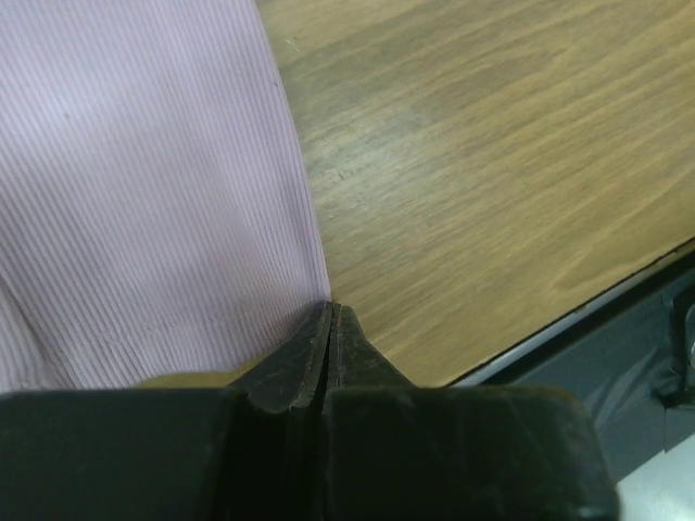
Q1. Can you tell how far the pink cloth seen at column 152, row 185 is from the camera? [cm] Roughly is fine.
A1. Approximately 12 centimetres.

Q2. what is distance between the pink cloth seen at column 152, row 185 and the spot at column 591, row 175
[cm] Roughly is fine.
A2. Approximately 17 centimetres.

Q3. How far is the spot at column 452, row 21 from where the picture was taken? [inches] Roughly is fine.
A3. Approximately 5 inches.

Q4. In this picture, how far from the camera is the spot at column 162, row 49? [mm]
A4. Approximately 110 millimetres.

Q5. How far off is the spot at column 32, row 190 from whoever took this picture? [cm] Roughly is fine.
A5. Approximately 11 centimetres.

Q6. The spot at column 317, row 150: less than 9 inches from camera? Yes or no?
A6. Yes.

